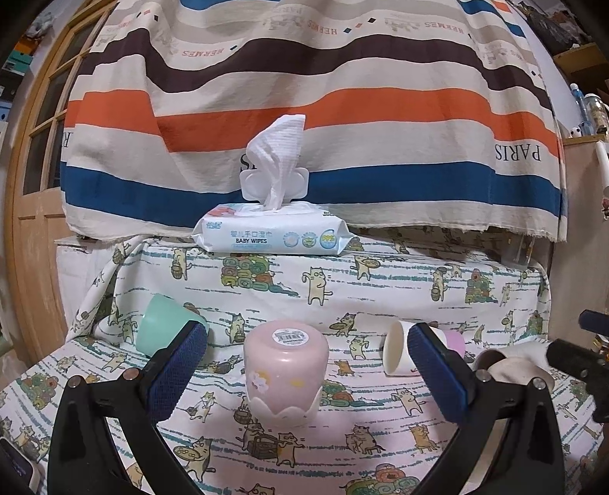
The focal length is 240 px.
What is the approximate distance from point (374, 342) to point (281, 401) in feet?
0.715

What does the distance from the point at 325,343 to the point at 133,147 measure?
368mm

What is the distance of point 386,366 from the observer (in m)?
0.298

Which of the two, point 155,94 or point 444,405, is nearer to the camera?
point 444,405

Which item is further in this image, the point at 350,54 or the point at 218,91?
the point at 350,54

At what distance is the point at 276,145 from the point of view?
0.297 metres

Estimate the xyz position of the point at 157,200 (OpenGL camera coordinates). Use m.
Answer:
(-0.231, 0.075, -0.321)

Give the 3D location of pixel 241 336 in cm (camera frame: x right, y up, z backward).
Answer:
(-9.2, -12.9, -32.2)

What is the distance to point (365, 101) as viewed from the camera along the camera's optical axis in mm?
335

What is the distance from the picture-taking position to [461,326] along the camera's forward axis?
355mm

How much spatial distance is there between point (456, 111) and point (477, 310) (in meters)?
0.356

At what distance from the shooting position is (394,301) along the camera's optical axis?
32.5 cm

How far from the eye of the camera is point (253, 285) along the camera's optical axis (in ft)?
1.057

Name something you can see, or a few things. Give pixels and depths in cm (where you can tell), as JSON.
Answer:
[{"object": "pink cup", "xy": [285, 373], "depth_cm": 18.1}, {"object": "baby wipes pack", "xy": [272, 233], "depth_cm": 30.3}, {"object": "wooden door", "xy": [39, 188]}, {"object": "mint cup", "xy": [161, 330], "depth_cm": 24.9}, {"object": "striped cloth", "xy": [307, 111]}]

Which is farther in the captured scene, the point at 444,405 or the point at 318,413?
the point at 318,413

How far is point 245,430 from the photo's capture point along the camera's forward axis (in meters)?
0.177

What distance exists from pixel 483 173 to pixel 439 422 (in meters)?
0.367

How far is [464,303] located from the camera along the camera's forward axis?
1.106 ft
